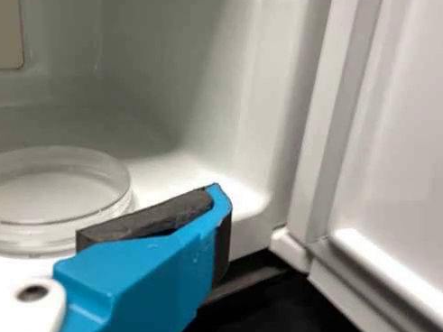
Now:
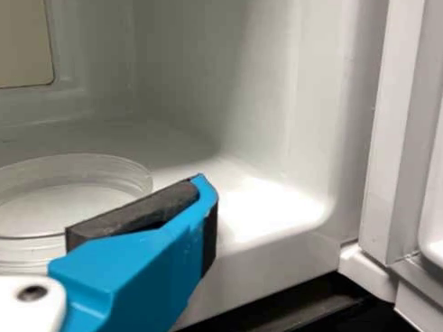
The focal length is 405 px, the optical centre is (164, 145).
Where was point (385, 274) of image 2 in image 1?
[303, 251]
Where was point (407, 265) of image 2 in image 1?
[319, 245]
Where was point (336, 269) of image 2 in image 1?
[267, 247]
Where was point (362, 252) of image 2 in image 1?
[288, 233]
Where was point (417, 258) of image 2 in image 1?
[326, 241]
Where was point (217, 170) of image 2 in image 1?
[178, 162]
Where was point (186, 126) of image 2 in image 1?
[148, 119]
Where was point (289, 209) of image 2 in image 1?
[236, 200]
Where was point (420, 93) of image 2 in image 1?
[337, 122]
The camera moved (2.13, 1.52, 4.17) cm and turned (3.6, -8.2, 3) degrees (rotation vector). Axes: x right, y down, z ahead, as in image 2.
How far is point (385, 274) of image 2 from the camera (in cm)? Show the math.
Match in image 1: (303, 251)
Lens distortion: small
Without the rotation = (303, 251) rotated by (-3.6, 8.2, -3) degrees = (382, 277)
Shift in x = 382 - 385 = -3 px, too small to triangulate
Depth ~ 19.0 cm
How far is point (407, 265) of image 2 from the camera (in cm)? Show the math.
Match in image 1: (319, 245)
Lens distortion: small
Without the rotation = (319, 245) rotated by (-3.6, 8.2, -3) degrees = (400, 270)
Shift in x = 400 - 407 = -7 px, too small to triangulate
Depth ~ 17.0 cm
